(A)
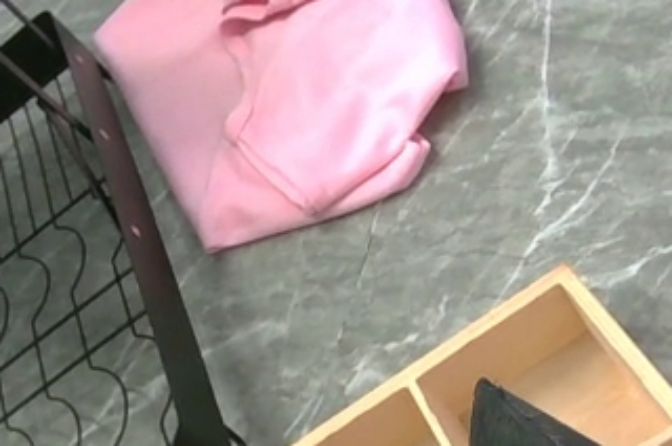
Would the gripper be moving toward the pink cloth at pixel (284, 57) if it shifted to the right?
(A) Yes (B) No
(A)
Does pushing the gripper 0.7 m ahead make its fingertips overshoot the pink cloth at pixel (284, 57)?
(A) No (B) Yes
(B)
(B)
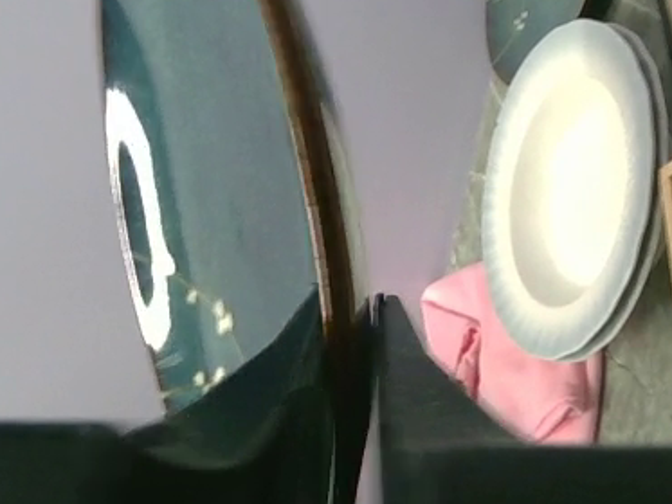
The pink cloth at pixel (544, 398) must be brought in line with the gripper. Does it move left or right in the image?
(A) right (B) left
(B)
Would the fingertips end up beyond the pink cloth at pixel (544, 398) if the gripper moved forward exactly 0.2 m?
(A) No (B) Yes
(B)
